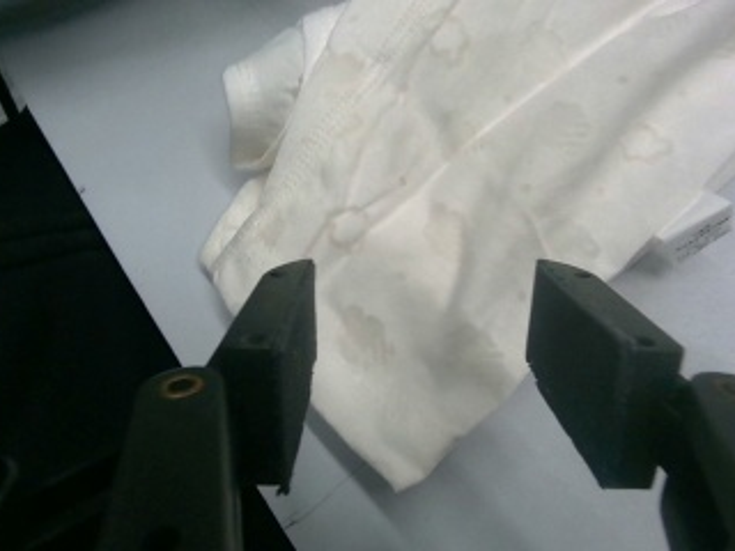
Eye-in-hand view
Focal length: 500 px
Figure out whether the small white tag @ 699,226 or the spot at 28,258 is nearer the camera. From the camera's viewpoint, the closer of the spot at 28,258 and the small white tag @ 699,226 is the small white tag @ 699,226.
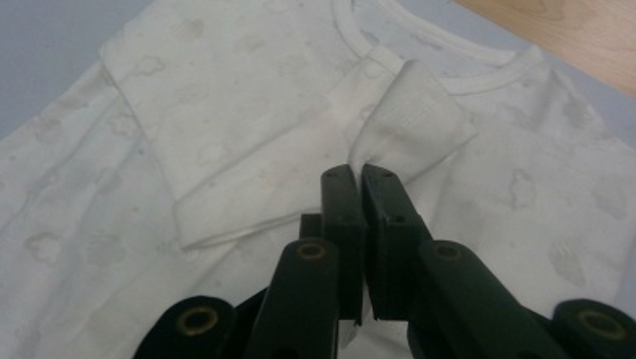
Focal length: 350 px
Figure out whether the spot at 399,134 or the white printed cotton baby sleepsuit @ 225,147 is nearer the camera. From the camera's viewpoint, the closer of the white printed cotton baby sleepsuit @ 225,147 and the spot at 399,134 is the spot at 399,134.
